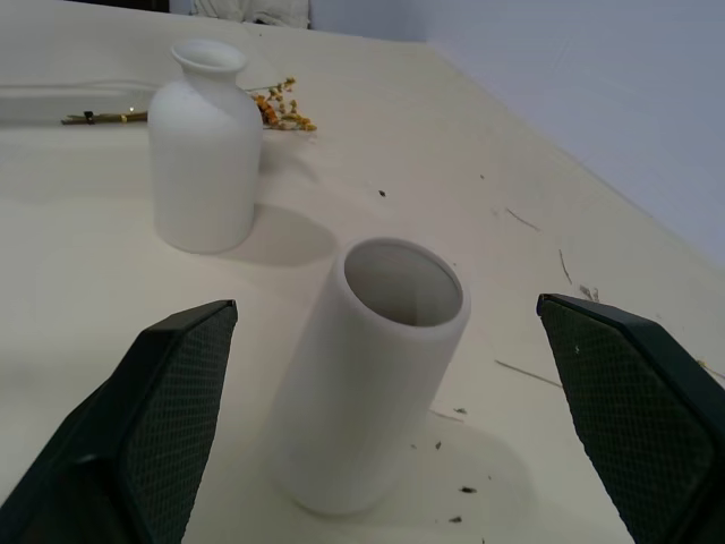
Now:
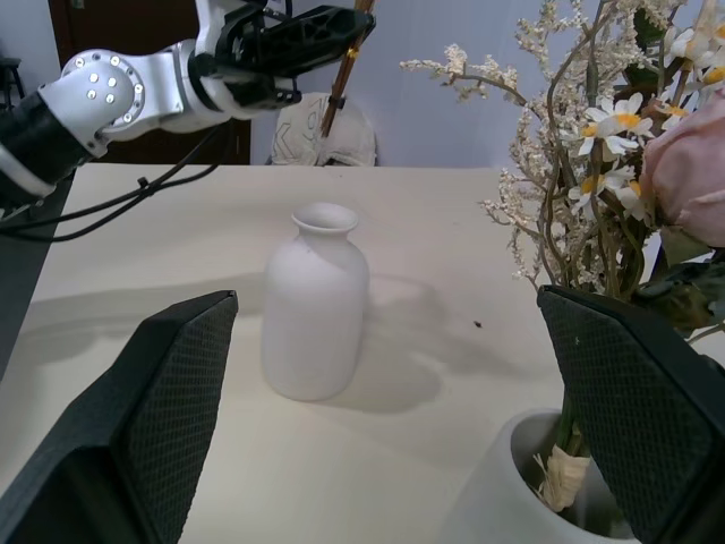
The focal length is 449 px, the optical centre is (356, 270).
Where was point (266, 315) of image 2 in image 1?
[155, 164]
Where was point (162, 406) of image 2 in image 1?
on the gripper
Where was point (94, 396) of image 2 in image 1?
on the gripper
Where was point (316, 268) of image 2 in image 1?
[203, 111]
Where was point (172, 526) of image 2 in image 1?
on the gripper
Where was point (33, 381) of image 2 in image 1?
out of view
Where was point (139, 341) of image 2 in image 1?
on the gripper
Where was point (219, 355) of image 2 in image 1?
on the gripper
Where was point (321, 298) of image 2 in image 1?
[209, 145]
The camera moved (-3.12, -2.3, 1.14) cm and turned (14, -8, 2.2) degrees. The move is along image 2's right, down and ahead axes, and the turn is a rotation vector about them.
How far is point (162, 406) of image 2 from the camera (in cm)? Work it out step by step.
Match in image 1: it moves with the camera, so can't triangulate
Estimated depth ~ 6.5 cm
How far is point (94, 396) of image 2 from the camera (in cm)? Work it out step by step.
Match in image 1: it moves with the camera, so can't triangulate
Estimated depth ~ 6.1 cm
